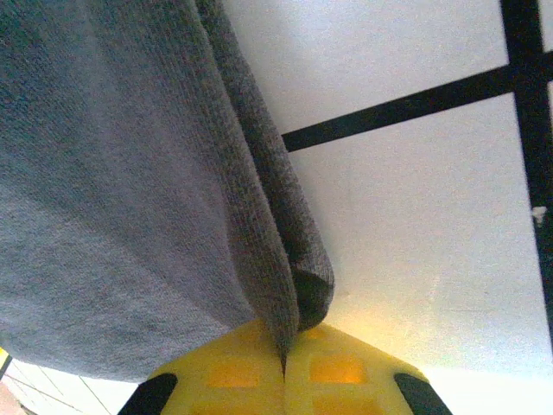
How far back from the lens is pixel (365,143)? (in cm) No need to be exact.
6 cm
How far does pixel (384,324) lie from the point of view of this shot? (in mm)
83 mm
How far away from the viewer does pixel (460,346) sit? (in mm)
75 mm
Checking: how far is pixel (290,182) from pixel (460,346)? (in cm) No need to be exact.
5 cm
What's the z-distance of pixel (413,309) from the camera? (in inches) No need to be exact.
3 in
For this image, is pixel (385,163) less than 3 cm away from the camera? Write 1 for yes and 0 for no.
0
